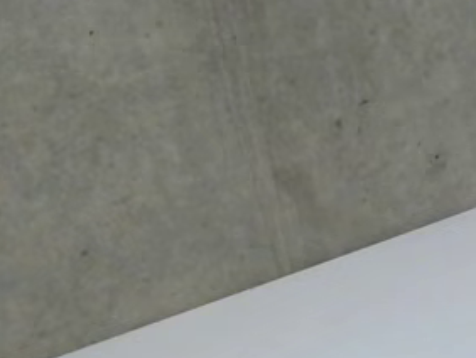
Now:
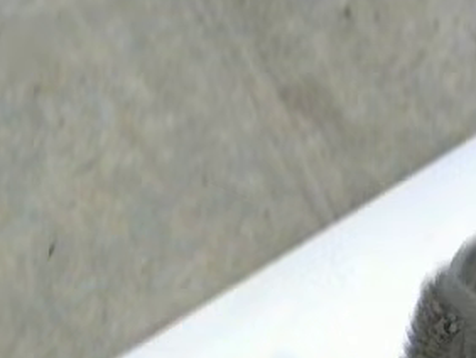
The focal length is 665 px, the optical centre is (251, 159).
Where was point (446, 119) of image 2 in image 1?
[392, 215]
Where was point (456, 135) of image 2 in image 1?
[396, 228]
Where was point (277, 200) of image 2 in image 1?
[252, 249]
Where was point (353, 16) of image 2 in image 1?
[342, 126]
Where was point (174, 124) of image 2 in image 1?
[192, 181]
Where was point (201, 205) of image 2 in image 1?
[197, 242]
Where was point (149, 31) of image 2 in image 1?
[189, 111]
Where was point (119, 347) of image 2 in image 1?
[115, 329]
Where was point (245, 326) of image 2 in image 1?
[209, 343]
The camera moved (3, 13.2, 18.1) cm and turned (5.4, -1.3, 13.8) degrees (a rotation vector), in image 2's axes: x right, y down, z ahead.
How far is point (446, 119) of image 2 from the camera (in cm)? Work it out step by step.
In image 1: (392, 215)
Lens distortion: small
With the camera's turn undone = (392, 215) rotated by (-5.4, 1.3, -13.8) degrees = (426, 241)
Shift in y = 241 − 119 = 122 px
Pixels from centre = 241 − 159 = 82 px
Depth = (focal length × move down − pixels from centre × move ahead) ÷ shift = (665 × 13.2 − 82 × 18.1) ÷ 122 = (8778 − 1484.2) ÷ 122 = 7293.8 ÷ 122 = 59.8 cm
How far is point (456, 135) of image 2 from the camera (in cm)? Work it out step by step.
In image 1: (396, 228)
Lens distortion: small
With the camera's turn undone = (396, 228) rotated by (-5.4, 1.3, -13.8) degrees = (434, 253)
Shift in y = 253 − 135 = 118 px
Pixels from centre = 253 − 159 = 94 px
Depth = (focal length × move down − pixels from centre × move ahead) ÷ shift = (665 × 13.2 − 94 × 18.1) ÷ 118 = (8778 − 1701.4) ÷ 118 = 7076.6 ÷ 118 = 60.0 cm
